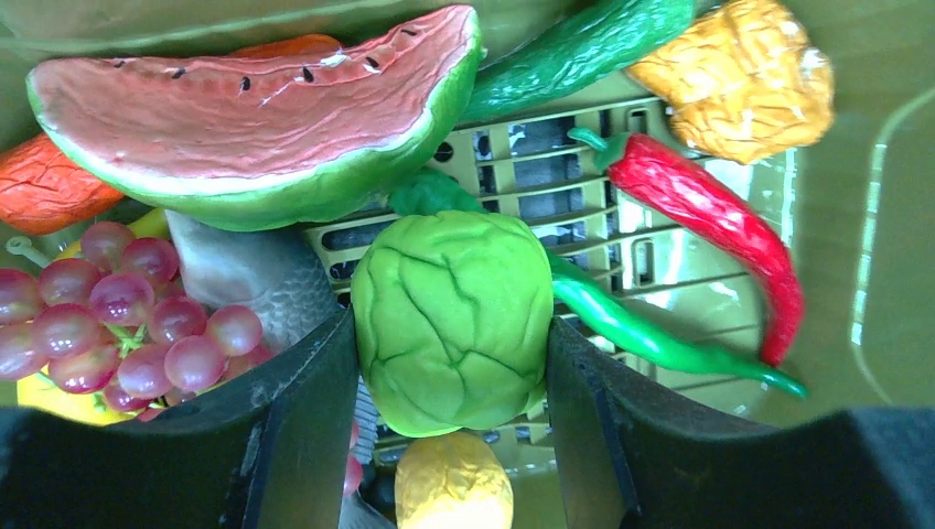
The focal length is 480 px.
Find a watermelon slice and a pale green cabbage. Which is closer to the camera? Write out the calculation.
Watermelon slice: at (254, 110), depth ≈ 14.6 cm
Pale green cabbage: at (452, 320), depth ≈ 11.9 cm
Comparison: 11.9 < 14.6
Closer: pale green cabbage
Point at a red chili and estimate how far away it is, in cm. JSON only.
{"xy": [717, 220], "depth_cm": 20.4}
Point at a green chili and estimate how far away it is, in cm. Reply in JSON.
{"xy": [640, 331], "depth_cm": 22.4}
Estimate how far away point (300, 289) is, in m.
0.195
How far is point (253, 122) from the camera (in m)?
0.143
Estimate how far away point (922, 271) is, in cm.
18.6
